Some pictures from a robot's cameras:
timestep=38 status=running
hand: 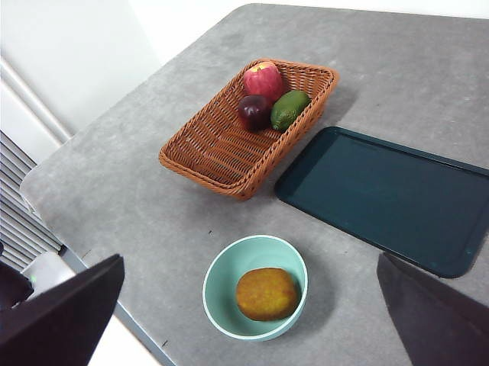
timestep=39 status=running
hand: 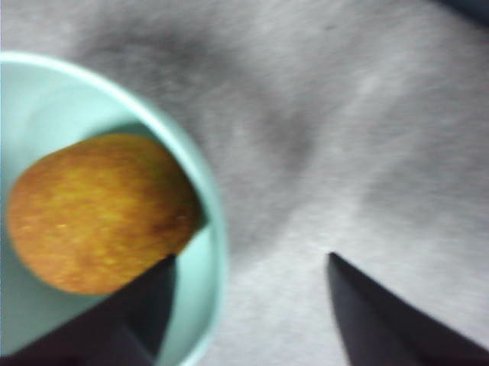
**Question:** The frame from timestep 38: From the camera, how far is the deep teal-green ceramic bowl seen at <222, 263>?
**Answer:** 427 mm.

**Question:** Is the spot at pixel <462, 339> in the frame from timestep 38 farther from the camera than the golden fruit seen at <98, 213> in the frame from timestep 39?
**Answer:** No.

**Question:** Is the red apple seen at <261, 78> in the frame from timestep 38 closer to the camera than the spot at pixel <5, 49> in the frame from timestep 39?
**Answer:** No.

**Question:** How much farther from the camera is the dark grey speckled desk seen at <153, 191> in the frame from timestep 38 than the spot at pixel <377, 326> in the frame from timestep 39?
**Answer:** 523 mm.

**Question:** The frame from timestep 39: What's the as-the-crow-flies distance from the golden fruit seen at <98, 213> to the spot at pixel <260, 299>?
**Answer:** 88 mm.

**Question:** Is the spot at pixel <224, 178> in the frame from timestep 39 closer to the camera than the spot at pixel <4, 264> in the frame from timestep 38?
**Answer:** Yes.

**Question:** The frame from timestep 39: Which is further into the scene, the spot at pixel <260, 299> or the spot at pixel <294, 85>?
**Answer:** The spot at pixel <260, 299>.

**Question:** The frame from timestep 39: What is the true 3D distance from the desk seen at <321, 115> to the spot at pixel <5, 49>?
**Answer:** 141 mm.

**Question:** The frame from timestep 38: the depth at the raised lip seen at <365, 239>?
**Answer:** 432 mm.

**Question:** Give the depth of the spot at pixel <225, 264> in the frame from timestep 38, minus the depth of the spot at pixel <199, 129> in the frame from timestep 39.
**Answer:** 280 mm.

